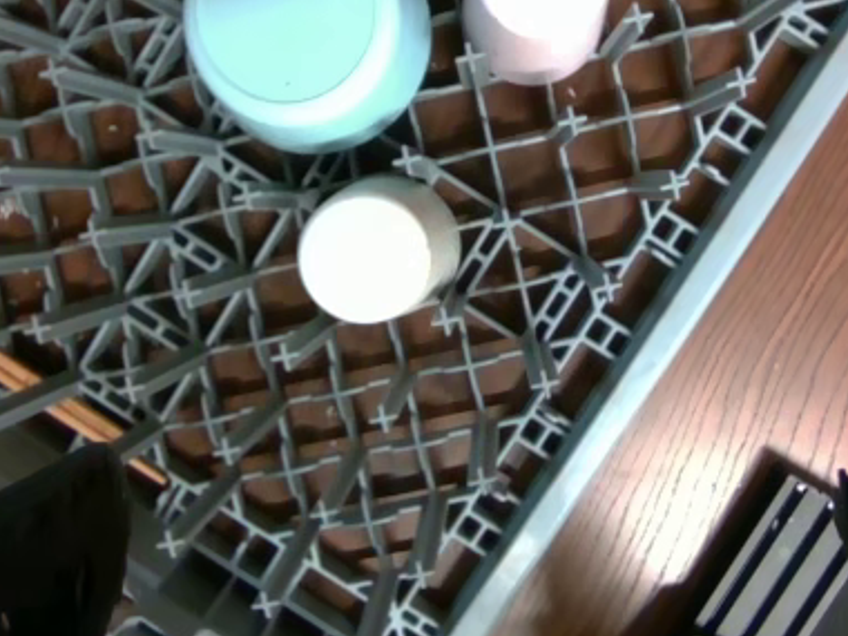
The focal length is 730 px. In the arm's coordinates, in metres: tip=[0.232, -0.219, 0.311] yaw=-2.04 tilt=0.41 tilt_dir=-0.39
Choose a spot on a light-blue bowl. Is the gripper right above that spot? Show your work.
Light-blue bowl: at (304, 5)
Where the gripper would land: (496, 288)
Offset right in the image ≈ -0.084 m
Offset up in the image ≈ 0.132 m
Image right, in the arm's axes = (cos(yaw), sin(yaw)) = (cos(-2.04), sin(-2.04)) = (-0.452, -0.892)
Image up, in the arm's axes = (-sin(yaw), cos(yaw)) = (0.892, -0.452)
Move = offset right × image right + offset up × image up = -0.084 × (-0.452, -0.892) + 0.132 × (0.892, -0.452) = (0.156, 0.015) m
New position = tip + move = (0.232, -0.219) + (0.156, 0.015) = (0.388, -0.204) m
Distance to move = √(0.156² + 0.015²) = 0.157 m
Lined up (within 0.02 m)? 0.157 ≥ 0.02, so no
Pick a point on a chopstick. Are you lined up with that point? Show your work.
Chopstick: at (1, 367)
Where the gripper would land: (496, 288)
Offset right in the image ≈ -0.284 m
Offset up in the image ≈ -0.048 m
Image right, in the arm's axes = (cos(yaw), sin(yaw)) = (cos(-2.04), sin(-2.04)) = (-0.452, -0.892)
Image up, in the arm's axes = (-sin(yaw), cos(yaw)) = (0.892, -0.452)
Move = offset right × image right + offset up × image up = -0.284 × (-0.452, -0.892) + (-0.048) × (0.892, -0.452) = (0.086, 0.275) m
New position = tip + move = (0.232, -0.219) + (0.086, 0.275) = (0.318, 0.056) m
Distance to move = √(0.086² + 0.275²) = 0.288 m
Lined up (within 0.02 m)? 0.288 ≥ 0.02, so no
